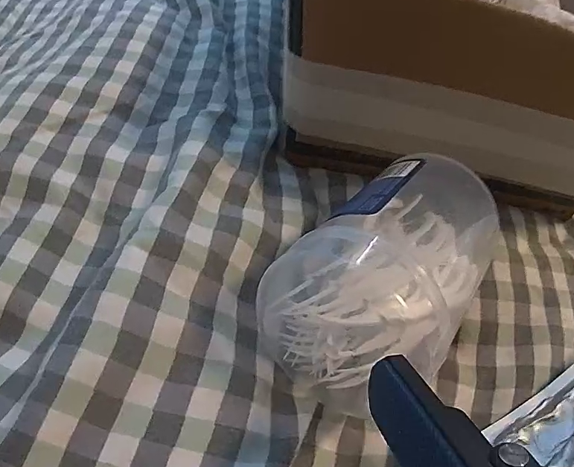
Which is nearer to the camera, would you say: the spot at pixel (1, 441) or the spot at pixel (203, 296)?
the spot at pixel (1, 441)
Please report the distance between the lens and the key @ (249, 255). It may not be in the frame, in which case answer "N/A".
N/A
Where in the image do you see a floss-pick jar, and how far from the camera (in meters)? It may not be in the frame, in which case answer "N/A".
(383, 268), 0.13 m
